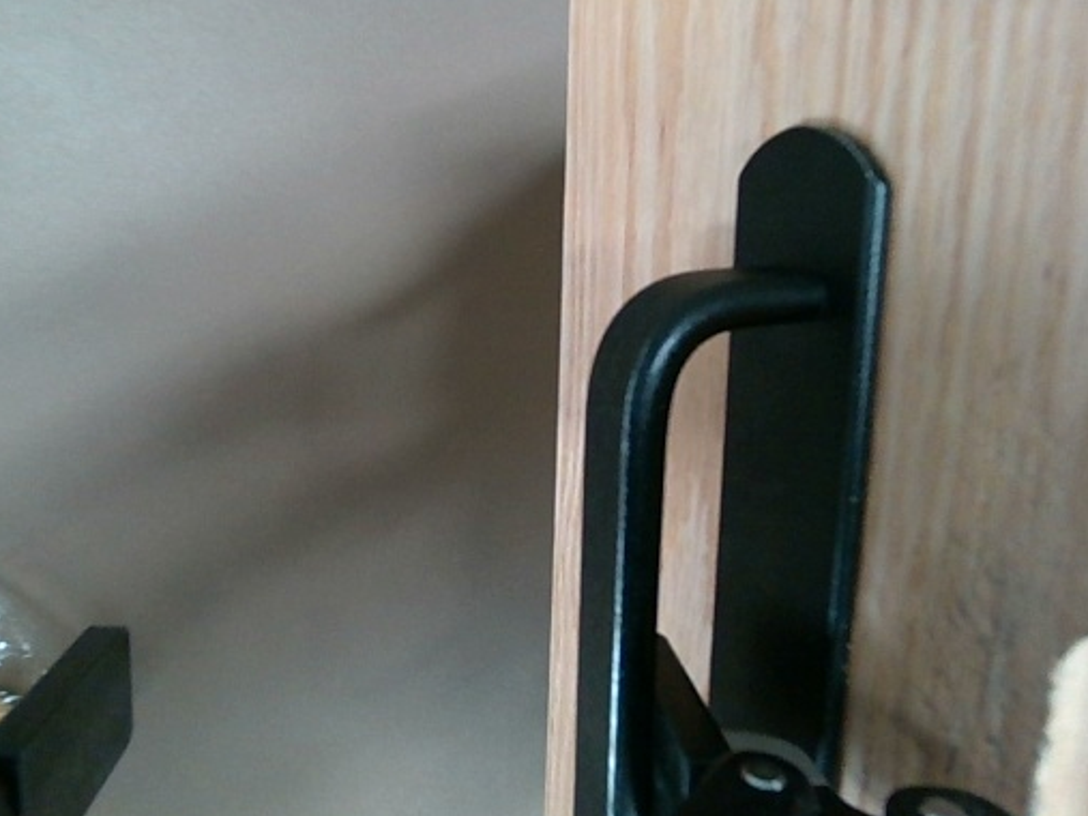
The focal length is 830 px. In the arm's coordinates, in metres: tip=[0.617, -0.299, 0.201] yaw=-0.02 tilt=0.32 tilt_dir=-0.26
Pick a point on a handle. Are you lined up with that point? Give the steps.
Handle: pixel (651, 516)
Spot straight below the gripper: (253, 359)
Error right in the image ≈ 0.031 m
Error up in the image ≈ 0.035 m (measured parallel to the ground, though from here the point appears below the landing spot)
Image right, in the arm's axes = (cos(yaw), sin(yaw)) = (cos(-0.02), sin(-0.02)) = (1.000, -0.020)
Image up, in the arm's axes = (-sin(yaw), cos(yaw)) = (0.020, 1.000)
Move = error right · image right + error up · image up = 0.031 · (1.000, -0.020) + 0.035 · (0.020, 1.000) = (0.032, 0.034) m
New position = tip + move = (0.617, -0.299) + (0.032, 0.034) = (0.649, -0.265) m
Distance to move = √(0.032² + 0.034²) = 0.047 m
Lined up (within 0.02 m)? 0.047 ≥ 0.02, so no
